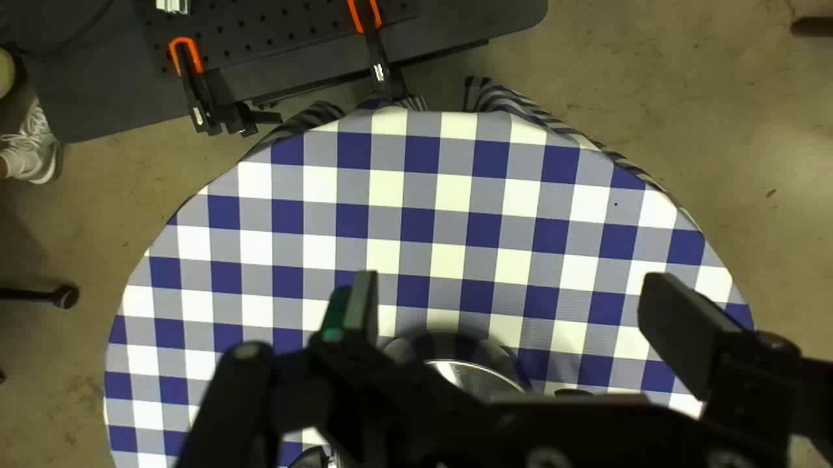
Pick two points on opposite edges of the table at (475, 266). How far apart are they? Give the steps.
Real span ≈ 75.7 cm
Opposite edges: (120, 303), (709, 243)
Apparent span = sqrt((709 - 120)^2 + (303 - 243)^2) = 592 px
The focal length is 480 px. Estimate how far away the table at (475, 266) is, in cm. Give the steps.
Distance from the camera = focal length * real span / apparent span = 480 * 75.7 / 592 = 61.4 cm
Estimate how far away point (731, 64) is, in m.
1.220
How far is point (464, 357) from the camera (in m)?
0.521
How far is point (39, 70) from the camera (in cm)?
56.2
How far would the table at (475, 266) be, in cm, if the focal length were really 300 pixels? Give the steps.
Distance from the camera = focal length * real span / apparent span = 300 * 75.7 / 592 = 38.4 cm
